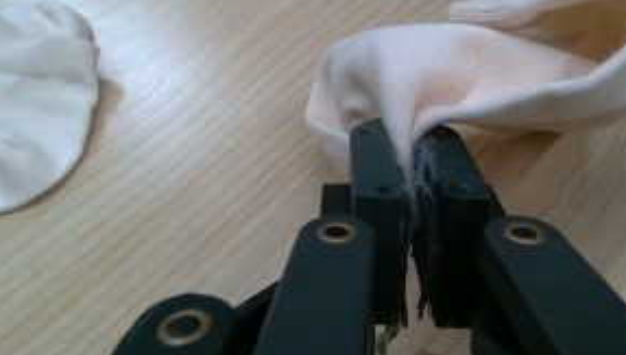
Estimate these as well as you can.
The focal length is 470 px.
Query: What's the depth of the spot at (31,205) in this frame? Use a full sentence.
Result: The camera sees the spot at (31,205) at a depth of 0.160 m.
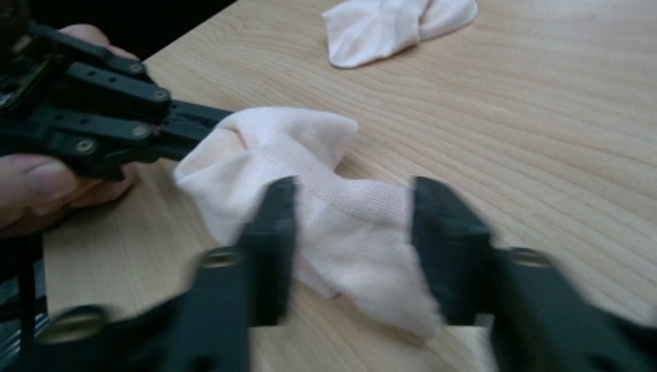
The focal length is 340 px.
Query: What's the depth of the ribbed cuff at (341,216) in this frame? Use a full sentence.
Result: The camera sees the ribbed cuff at (341,216) at a depth of 0.120 m.
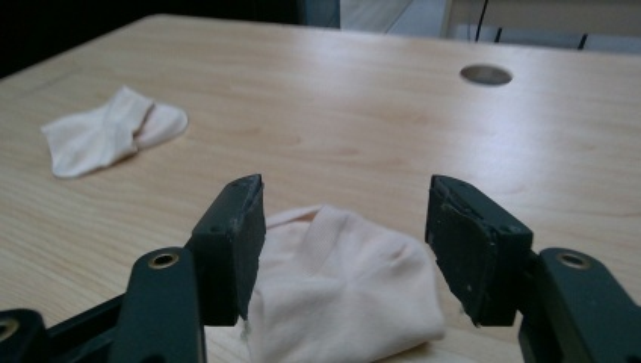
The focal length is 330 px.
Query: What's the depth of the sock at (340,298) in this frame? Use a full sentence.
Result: The camera sees the sock at (340,298) at a depth of 0.171 m.
